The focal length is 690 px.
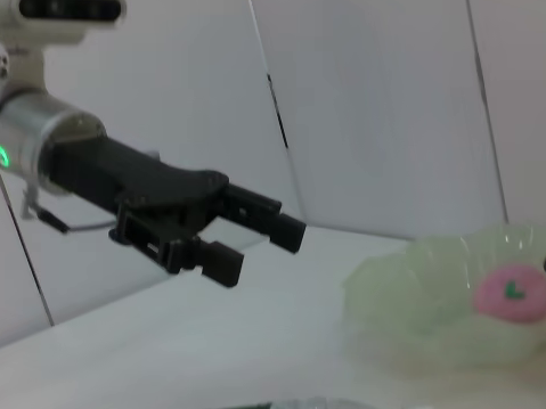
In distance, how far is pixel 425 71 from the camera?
0.75 meters

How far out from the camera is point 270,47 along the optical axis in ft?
3.26

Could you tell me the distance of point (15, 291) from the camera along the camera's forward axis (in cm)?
89.4

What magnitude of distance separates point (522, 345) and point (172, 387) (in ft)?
0.99

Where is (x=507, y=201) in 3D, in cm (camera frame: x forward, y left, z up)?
(71.3, -24.0, 0.3)

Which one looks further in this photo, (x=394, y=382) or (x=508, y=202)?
(x=508, y=202)

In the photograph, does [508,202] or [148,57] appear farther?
[148,57]

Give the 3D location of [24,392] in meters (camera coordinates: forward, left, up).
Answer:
(0.696, 0.250, -0.190)

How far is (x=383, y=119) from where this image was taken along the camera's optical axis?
835mm

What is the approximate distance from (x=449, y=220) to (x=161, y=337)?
35.1 centimetres

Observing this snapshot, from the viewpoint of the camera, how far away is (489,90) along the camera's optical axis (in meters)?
0.69

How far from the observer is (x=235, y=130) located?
101.0 cm

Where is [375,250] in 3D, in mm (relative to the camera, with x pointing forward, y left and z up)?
(861, -128, -57)

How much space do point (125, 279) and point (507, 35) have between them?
58.5 cm

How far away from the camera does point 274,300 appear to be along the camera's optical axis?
2.545 ft

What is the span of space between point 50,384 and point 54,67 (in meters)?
0.41

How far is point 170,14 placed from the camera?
3.104 ft

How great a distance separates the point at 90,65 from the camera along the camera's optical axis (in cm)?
90.4

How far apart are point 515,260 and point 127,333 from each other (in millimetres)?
432

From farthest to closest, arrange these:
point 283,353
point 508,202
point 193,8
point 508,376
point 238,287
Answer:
point 193,8 → point 238,287 → point 508,202 → point 283,353 → point 508,376

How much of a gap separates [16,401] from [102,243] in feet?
0.97

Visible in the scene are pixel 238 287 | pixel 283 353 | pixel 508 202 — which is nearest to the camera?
pixel 283 353
